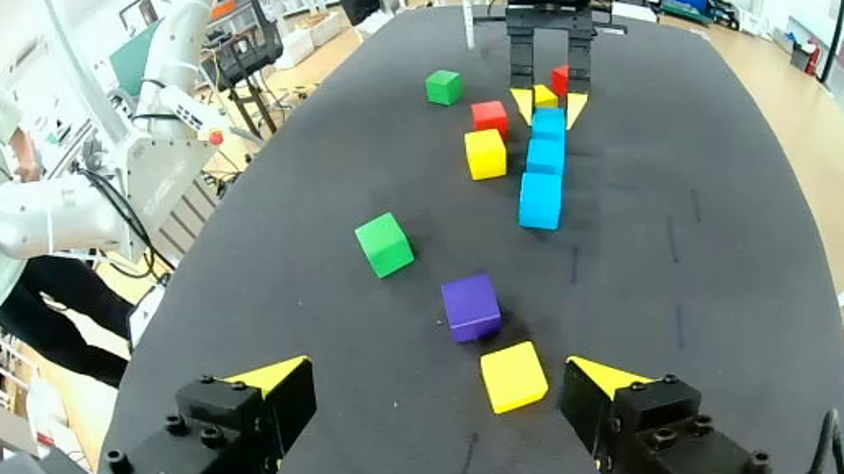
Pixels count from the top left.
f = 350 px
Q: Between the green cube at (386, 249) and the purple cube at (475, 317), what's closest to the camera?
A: The purple cube.
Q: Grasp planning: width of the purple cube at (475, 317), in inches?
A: ~1.2 in.
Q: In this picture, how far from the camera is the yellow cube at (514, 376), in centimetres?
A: ~17.1 cm.
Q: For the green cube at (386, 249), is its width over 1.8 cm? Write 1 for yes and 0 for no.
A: 1
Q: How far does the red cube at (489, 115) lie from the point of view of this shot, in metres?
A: ~0.309 m.
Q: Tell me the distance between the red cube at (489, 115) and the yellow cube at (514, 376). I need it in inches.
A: ~9.3 in.
